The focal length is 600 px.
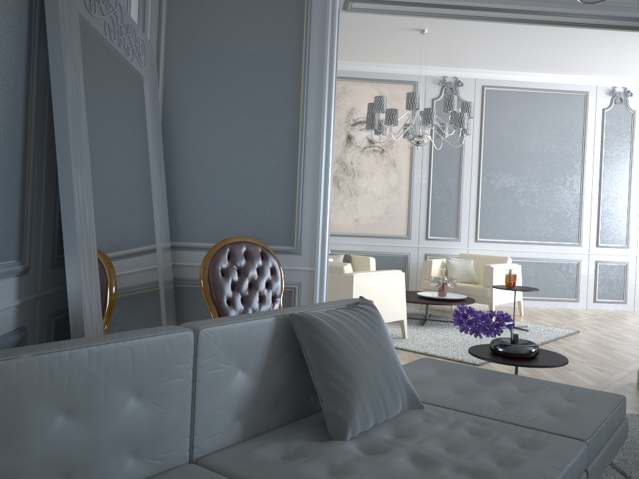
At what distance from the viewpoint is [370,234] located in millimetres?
6997

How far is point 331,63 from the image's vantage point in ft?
10.8

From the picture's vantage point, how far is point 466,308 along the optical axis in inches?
99.3

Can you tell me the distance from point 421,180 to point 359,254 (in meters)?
1.13

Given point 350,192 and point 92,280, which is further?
point 350,192

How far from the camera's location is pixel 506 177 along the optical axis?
7058mm

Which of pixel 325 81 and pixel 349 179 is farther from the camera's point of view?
pixel 349 179

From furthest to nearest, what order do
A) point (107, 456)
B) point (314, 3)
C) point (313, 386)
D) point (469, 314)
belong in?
point (314, 3), point (469, 314), point (313, 386), point (107, 456)

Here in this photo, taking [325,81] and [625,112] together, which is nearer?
[325,81]

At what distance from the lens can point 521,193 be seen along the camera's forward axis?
708 centimetres

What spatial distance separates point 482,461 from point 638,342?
4393 mm

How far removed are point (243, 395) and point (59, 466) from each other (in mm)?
498

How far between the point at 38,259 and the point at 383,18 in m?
4.22

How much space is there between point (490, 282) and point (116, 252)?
4.43 m

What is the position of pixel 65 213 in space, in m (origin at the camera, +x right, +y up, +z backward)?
(-0.74, 0.08, -1.75)

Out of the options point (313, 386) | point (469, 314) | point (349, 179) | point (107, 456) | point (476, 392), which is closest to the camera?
point (107, 456)

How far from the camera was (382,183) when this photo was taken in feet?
22.9

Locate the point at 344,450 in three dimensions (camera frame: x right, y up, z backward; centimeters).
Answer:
(6, -52, -150)

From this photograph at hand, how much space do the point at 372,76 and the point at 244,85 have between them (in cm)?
395

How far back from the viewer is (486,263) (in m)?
6.52

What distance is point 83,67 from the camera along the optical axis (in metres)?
1.99

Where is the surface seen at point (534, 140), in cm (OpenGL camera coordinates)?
(254, 116, -706)

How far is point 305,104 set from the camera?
10.7ft
